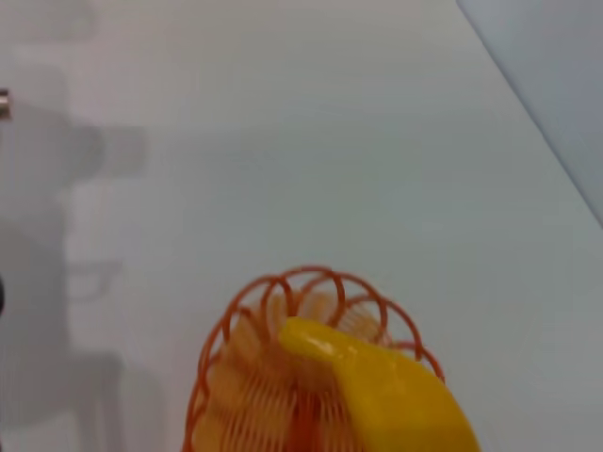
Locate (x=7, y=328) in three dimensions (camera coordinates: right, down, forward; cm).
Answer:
(-14.3, 4.9, 27.5)

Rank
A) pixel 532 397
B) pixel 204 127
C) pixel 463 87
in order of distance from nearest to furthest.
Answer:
pixel 532 397
pixel 204 127
pixel 463 87

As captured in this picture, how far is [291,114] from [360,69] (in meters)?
0.10

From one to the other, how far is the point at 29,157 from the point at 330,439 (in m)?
0.23

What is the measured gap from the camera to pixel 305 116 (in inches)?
17.18

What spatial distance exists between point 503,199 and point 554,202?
4.7cm

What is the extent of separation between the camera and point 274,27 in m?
0.50

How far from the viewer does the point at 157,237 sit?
330 millimetres

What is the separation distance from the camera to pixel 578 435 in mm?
327

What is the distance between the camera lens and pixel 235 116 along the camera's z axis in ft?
1.36

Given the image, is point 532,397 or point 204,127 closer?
point 532,397

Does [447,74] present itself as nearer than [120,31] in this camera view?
No

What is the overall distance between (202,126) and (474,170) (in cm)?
21.4

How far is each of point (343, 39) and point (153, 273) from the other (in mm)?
307

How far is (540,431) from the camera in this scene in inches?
12.65

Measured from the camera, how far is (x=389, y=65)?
0.51m

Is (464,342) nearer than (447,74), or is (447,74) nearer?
(464,342)

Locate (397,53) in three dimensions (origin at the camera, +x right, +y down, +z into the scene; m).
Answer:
(0.083, -0.161, 0.531)

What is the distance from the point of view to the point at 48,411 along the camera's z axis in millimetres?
257

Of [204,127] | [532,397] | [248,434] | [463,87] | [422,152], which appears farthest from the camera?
[463,87]

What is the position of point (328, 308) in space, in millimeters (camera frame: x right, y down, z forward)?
(12, 47, 328)

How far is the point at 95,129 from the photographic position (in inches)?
14.52

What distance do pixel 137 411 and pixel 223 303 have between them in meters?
0.07
